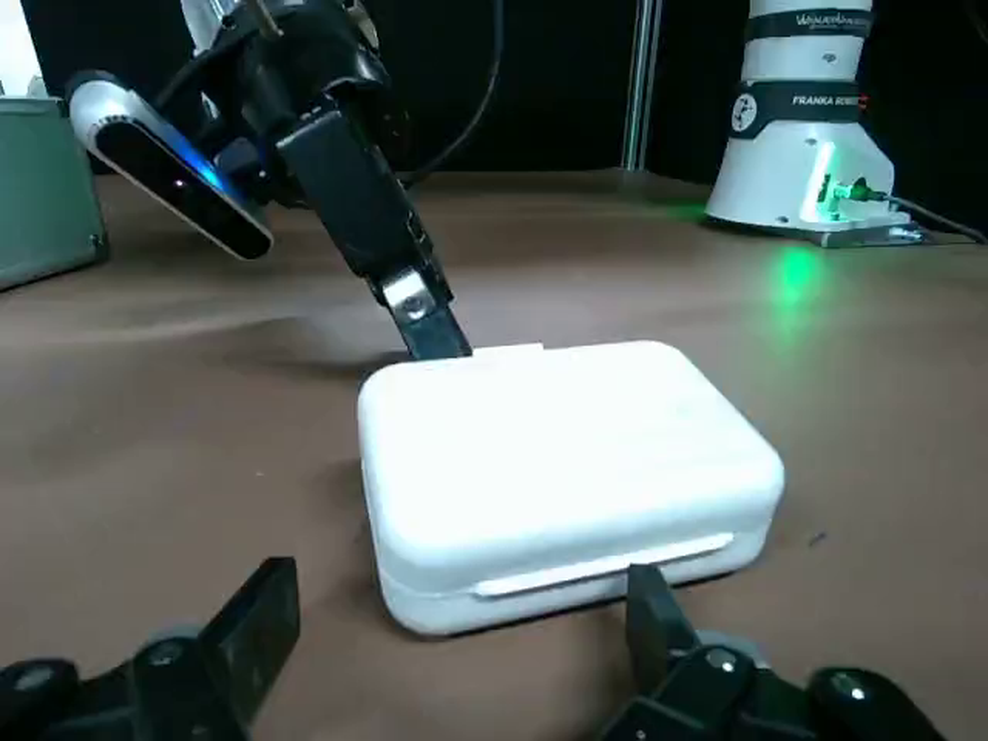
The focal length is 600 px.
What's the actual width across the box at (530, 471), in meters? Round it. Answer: 0.11 m
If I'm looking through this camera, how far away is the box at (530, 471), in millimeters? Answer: 146 mm
